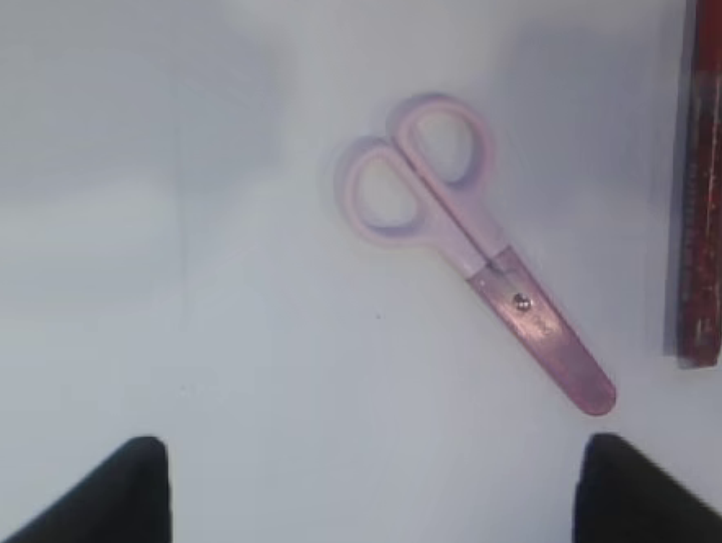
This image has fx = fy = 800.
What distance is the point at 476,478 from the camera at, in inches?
10.8 inches.

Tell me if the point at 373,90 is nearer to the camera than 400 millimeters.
Yes.

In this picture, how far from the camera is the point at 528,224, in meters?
0.264 meters.

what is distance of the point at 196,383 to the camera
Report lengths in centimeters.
25.7 centimeters.

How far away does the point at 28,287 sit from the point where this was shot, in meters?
0.245 meters.

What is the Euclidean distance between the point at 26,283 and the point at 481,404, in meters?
0.150 meters.

